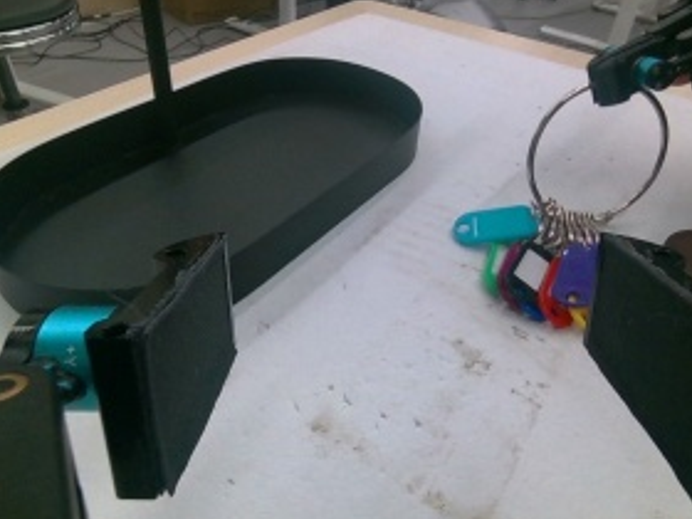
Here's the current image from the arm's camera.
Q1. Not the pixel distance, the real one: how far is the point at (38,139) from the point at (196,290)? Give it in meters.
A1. The distance is about 0.376 meters.

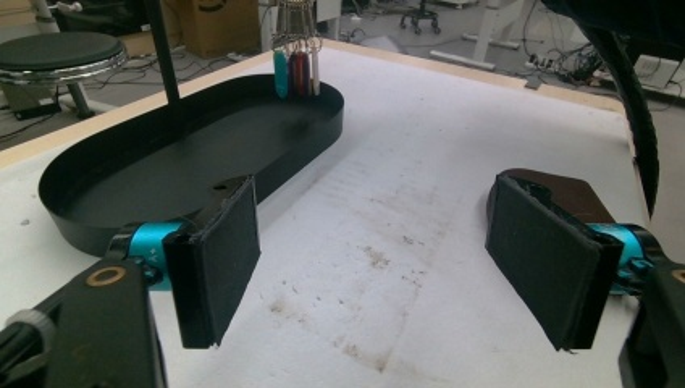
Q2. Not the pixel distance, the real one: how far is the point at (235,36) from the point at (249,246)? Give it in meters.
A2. The distance is about 2.747 meters.

